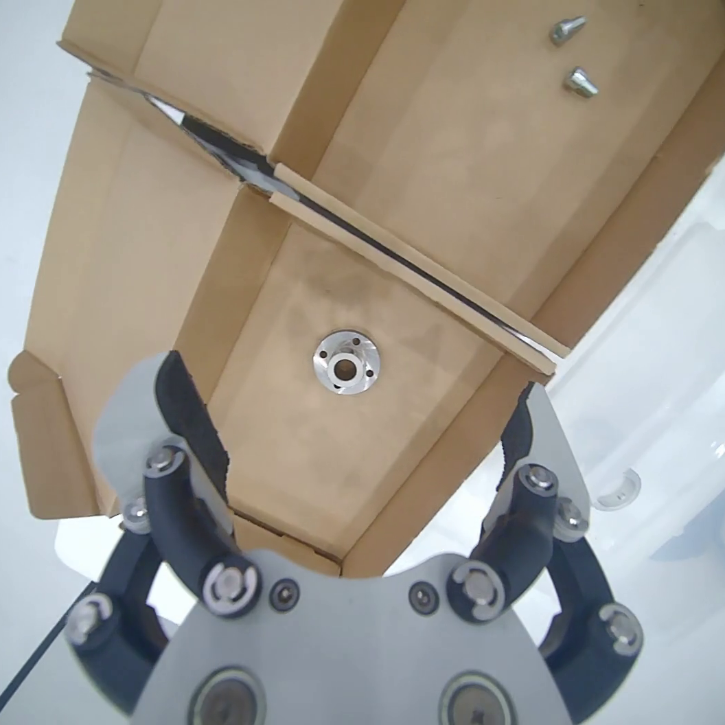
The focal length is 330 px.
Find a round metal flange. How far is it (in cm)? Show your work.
Position in the image: (344, 358)
Edges: (313, 362), (380, 362)
Size in the image = 380 - 313 = 67 px
True size ≈ 5.6 cm
Distance from the camera = focal length * true size / size in the image = 330 * 5.6 / 67 = 27.6 cm
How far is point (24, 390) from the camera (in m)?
0.350
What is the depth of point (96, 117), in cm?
28.9
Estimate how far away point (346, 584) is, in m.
0.058
